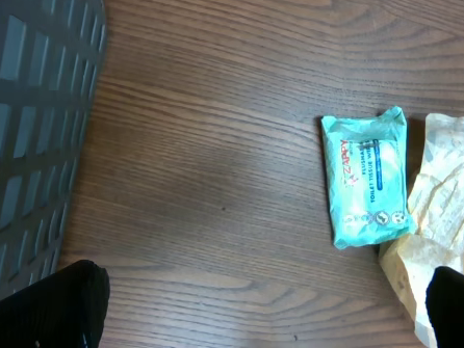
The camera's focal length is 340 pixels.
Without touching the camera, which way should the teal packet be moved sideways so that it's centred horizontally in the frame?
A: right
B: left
B
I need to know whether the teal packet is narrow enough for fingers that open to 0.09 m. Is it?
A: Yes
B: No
A
